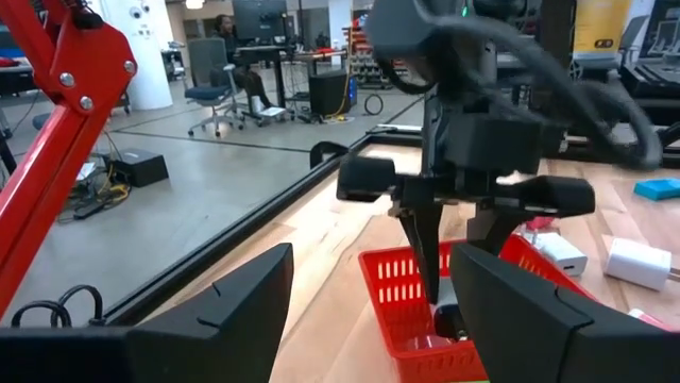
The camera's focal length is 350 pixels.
In the end effector's own frame, reaching the red basket at column 444, row 363 takes a move of 5.3 cm to the right, 11.6 cm down and 6.9 cm forward.
